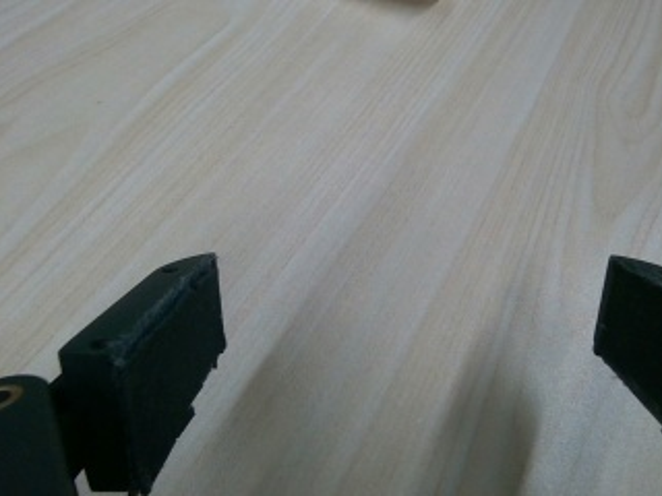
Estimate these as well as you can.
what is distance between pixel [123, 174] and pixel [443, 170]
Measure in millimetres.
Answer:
104 mm
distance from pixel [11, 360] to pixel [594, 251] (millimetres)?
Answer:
164 mm
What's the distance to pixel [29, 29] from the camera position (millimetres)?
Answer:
183 mm
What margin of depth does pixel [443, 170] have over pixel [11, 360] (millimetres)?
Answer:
27 mm
